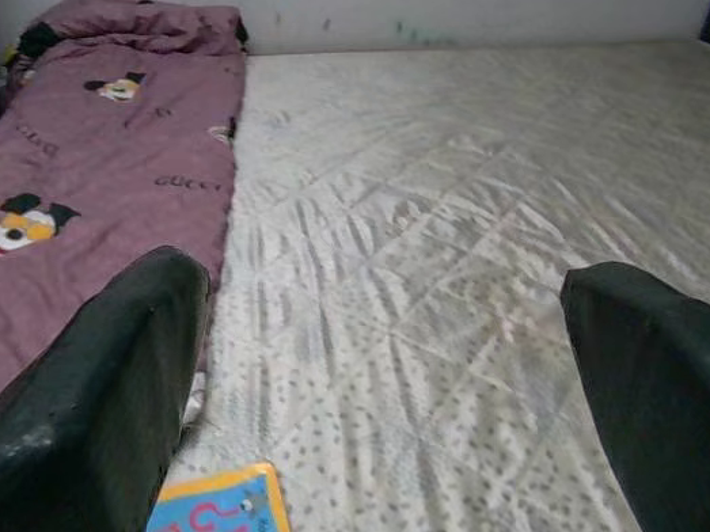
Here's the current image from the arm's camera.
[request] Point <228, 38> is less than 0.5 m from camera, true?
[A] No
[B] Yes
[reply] A
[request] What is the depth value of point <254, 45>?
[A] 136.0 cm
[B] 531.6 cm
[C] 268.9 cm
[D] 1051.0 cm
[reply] A
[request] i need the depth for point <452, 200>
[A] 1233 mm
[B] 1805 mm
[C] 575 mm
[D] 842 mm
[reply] D
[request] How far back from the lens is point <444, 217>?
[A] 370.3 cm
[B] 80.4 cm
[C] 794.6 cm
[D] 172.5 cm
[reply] B
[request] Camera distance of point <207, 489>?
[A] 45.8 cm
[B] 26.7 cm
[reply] A
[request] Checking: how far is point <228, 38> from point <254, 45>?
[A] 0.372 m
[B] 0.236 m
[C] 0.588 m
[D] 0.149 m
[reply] D
